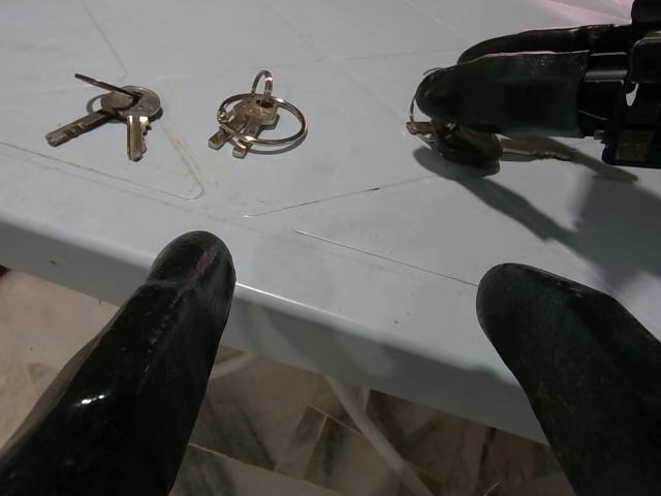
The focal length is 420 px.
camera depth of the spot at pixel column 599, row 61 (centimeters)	13.6
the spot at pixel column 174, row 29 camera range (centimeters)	25.3
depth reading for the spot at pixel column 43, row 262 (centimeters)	16.3
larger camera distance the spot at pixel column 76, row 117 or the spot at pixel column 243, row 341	spot at pixel column 76, row 117
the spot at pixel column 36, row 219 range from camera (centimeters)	15.2
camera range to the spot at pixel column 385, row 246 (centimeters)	16.2
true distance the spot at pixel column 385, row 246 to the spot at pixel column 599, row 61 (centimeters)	9.5
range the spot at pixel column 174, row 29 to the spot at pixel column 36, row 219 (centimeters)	16.1
